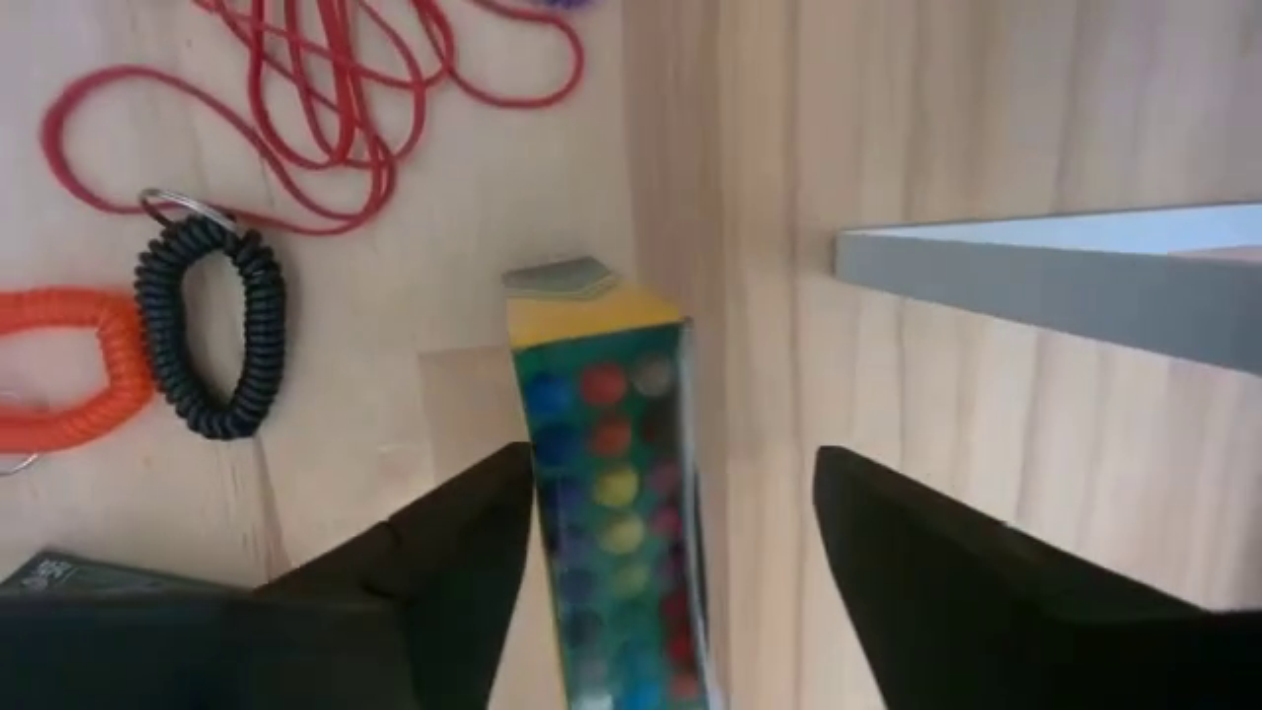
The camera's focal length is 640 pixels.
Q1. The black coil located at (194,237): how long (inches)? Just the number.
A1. 2.3

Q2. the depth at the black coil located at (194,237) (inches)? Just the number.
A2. 6.1

